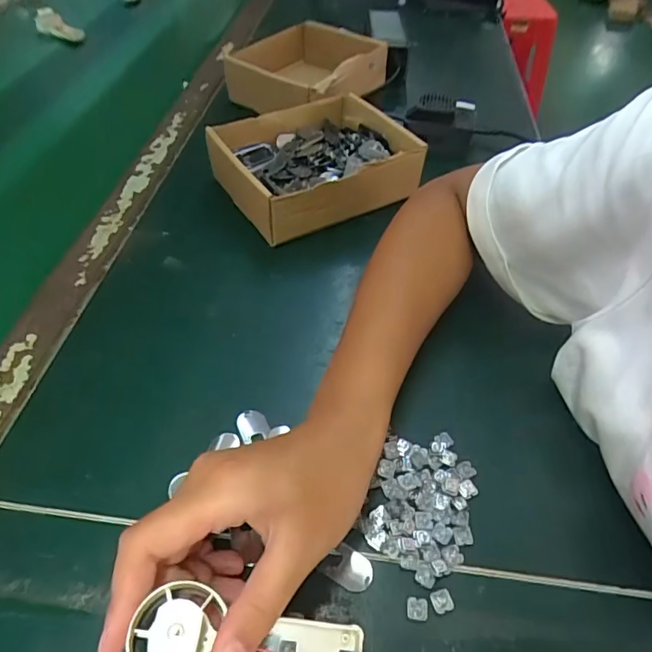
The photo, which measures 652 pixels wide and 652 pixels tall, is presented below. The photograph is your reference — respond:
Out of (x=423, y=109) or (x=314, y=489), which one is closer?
(x=314, y=489)

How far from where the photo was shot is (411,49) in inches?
27.76

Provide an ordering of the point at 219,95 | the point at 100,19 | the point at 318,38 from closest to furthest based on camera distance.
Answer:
the point at 219,95
the point at 318,38
the point at 100,19

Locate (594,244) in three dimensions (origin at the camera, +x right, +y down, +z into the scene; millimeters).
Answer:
(153, -46, 282)

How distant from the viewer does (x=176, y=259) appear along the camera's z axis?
424mm

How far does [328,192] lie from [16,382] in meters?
0.275

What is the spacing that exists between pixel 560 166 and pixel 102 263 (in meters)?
0.352

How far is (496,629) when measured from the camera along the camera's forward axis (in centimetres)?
24.7

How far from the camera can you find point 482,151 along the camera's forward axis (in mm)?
575

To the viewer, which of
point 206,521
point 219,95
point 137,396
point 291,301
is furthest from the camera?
point 219,95

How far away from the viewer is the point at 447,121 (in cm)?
53.8

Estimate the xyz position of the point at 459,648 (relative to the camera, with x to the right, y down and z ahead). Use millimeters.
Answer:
(65, 157, 241)

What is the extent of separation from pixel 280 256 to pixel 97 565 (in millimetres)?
268

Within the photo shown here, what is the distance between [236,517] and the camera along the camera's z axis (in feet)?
0.673

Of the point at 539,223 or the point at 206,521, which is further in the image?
the point at 539,223

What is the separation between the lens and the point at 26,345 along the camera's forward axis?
360 mm

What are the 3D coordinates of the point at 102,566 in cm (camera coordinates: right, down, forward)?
(-11.9, 12.8, 26.3)

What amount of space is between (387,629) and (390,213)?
355 millimetres

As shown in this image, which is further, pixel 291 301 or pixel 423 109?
pixel 423 109

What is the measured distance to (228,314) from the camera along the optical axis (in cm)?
38.8

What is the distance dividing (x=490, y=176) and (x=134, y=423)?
11.33 inches

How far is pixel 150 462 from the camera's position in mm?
301

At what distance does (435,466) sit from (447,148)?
0.391 meters
